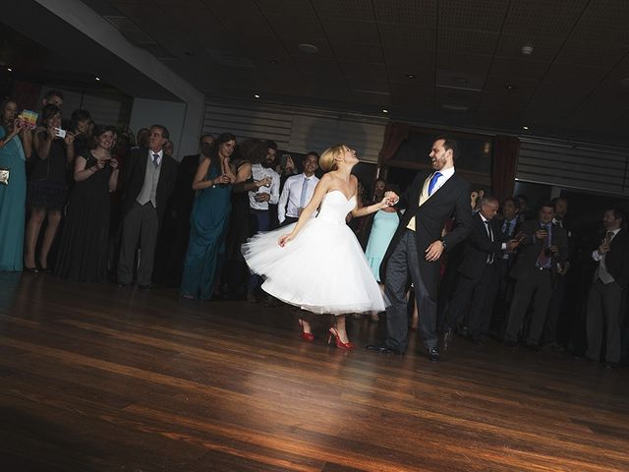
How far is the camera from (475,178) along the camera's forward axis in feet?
34.3

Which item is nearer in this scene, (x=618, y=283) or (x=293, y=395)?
(x=293, y=395)

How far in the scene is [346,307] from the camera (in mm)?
3691

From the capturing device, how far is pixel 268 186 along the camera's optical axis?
18.9 feet

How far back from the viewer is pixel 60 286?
4.63 m

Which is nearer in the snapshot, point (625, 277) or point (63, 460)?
point (63, 460)

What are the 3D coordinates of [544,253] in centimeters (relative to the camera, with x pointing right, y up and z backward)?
(243, -18, -635)

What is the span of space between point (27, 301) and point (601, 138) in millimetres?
9044

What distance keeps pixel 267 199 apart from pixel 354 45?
7.95ft

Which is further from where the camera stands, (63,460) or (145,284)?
(145,284)

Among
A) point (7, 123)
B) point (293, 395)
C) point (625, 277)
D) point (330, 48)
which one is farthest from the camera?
point (330, 48)

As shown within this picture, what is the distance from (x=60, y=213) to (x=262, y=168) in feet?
6.56

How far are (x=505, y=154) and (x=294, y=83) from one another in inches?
149

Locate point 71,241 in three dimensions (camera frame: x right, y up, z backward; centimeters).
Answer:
(-214, -5, -530)

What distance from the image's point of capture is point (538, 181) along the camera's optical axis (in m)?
10.3

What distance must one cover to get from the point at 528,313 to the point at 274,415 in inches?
213

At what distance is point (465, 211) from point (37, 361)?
9.10 feet

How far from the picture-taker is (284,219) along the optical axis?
6.20 meters

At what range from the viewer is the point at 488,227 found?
6215 millimetres

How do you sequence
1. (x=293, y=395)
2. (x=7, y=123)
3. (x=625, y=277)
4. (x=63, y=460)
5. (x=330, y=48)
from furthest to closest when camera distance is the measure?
1. (x=330, y=48)
2. (x=625, y=277)
3. (x=7, y=123)
4. (x=293, y=395)
5. (x=63, y=460)

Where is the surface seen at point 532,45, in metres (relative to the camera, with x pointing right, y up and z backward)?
(2.28, 1.99, -6.30)

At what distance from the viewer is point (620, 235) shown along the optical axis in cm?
617

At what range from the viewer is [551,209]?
645 cm
